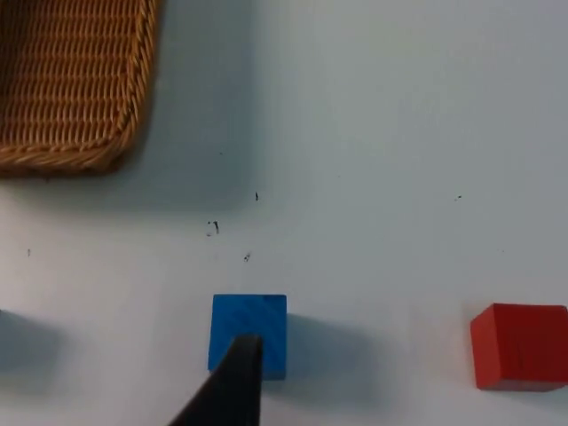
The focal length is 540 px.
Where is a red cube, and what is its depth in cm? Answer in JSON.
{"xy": [519, 347], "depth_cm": 34.0}
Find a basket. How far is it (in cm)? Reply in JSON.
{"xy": [72, 80], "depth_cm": 48.8}
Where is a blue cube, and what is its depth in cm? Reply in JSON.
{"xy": [258, 324], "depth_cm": 35.0}
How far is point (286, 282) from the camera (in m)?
0.41
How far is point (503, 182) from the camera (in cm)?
44.9
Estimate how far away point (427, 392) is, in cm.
37.9
